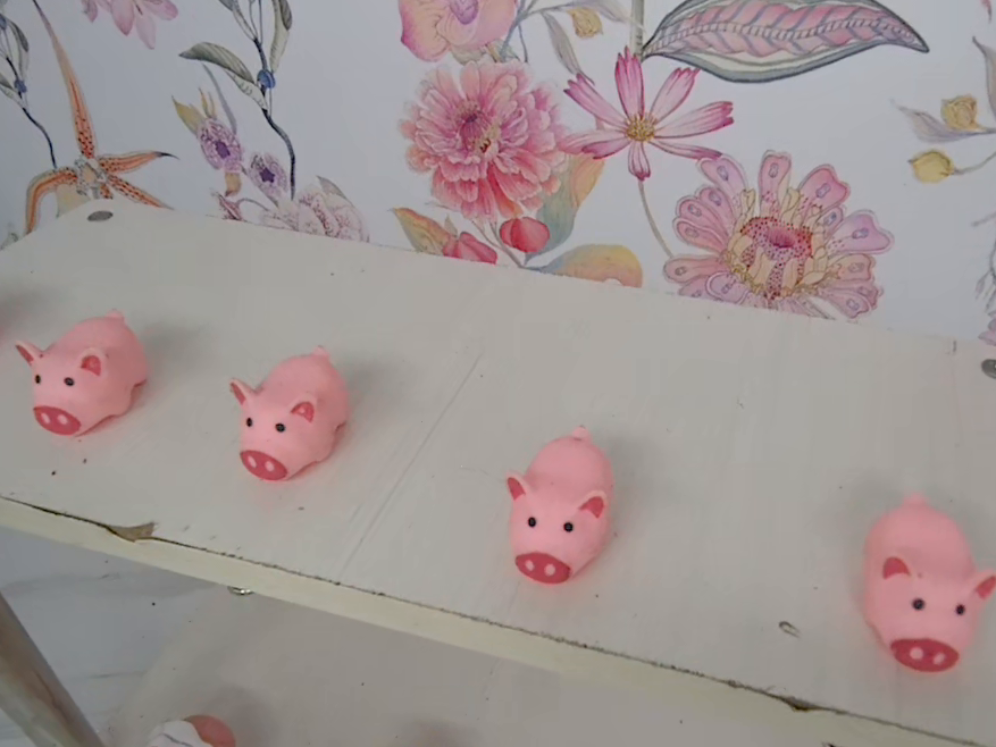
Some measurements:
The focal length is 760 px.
**Moving the pink pig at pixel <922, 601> the least distance sideways to touch a side border, which border, right or left, would it touch?**
right

**Which way should the camera turn, left or right, for the top board at pixel <771, 426> to still be visible after whatever is at the centre of the current view has left the frame?**
right

